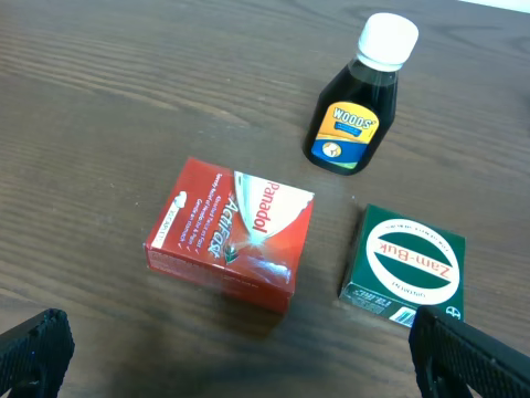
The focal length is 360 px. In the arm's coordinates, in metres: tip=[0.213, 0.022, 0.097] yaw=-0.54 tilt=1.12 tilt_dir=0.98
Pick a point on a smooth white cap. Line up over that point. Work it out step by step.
Smooth white cap: at (390, 32)
Spot straight below the gripper: (206, 397)
Offset right in the picture ≈ 0.090 m
Offset up in the picture ≈ 0.168 m
Picture right, in the arm's axes = (cos(yaw), sin(yaw)) = (cos(-0.54), sin(-0.54)) = (0.858, -0.514)
Picture up, in the arm's axes = (-sin(yaw), cos(yaw)) = (0.514, 0.858)
Move = offset right * picture right + offset up * picture up = 0.090 * (0.858, -0.514) + 0.168 * (0.514, 0.858) = (0.164, 0.098) m
New position = tip + move = (0.213, 0.022) + (0.164, 0.098) = (0.377, 0.120) m
Length of the move = sqrt(0.164^2 + 0.098^2) = 0.191 m
Lined up before moving (within 0.02 m)? 0.191 >= 0.02, so no
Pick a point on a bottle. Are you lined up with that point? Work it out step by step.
Bottle: at (356, 108)
Spot straight below the gripper: (206, 397)
Offset right in the picture ≈ 0.087 m
Offset up in the picture ≈ 0.159 m
Picture right, in the arm's axes = (cos(yaw), sin(yaw)) = (cos(-0.54), sin(-0.54)) = (0.858, -0.514)
Picture up, in the arm's axes = (-sin(yaw), cos(yaw)) = (0.514, 0.858)
Move = offset right * picture right + offset up * picture up = 0.087 * (0.858, -0.514) + 0.159 * (0.514, 0.858) = (0.156, 0.092) m
New position = tip + move = (0.213, 0.022) + (0.156, 0.092) = (0.369, 0.114) m
Length of the move = sqrt(0.156^2 + 0.092^2) = 0.181 m
Lined up (within 0.02 m)? 0.181 >= 0.02, so no
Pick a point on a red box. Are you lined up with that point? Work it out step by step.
Red box: at (225, 239)
Spot straight below the gripper: (206, 397)
Offset right in the picture ≈ 0.006 m
Offset up in the picture ≈ 0.076 m
Picture right, in the arm's axes = (cos(yaw), sin(yaw)) = (cos(-0.54), sin(-0.54)) = (0.858, -0.514)
Picture up, in the arm's axes = (-sin(yaw), cos(yaw)) = (0.514, 0.858)
Move = offset right * picture right + offset up * picture up = 0.006 * (0.858, -0.514) + 0.076 * (0.514, 0.858) = (0.044, 0.062) m
New position = tip + move = (0.213, 0.022) + (0.044, 0.062) = (0.257, 0.084) m
Length of the move = sqrt(0.044^2 + 0.062^2) = 0.076 m
Lined up (within 0.02 m)? 0.076 >= 0.02, so no
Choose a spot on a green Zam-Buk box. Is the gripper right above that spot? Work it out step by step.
Green Zam-Buk box: at (404, 275)
Spot straight below the gripper: (206, 397)
Offset right in the picture ≈ 0.111 m
Offset up in the picture ≈ 0.060 m
Picture right, in the arm's axes = (cos(yaw), sin(yaw)) = (cos(-0.54), sin(-0.54)) = (0.858, -0.514)
Picture up, in the arm's axes = (-sin(yaw), cos(yaw)) = (0.514, 0.858)
Move = offset right * picture right + offset up * picture up = 0.111 * (0.858, -0.514) + 0.060 * (0.514, 0.858) = (0.126, -0.006) m
New position = tip + move = (0.213, 0.022) + (0.126, -0.006) = (0.339, 0.016) m
Length of the move = sqrt(0.126^2 + (-0.006)^2) = 0.126 m
Lined up (within 0.02 m)? 0.126 >= 0.02, so no
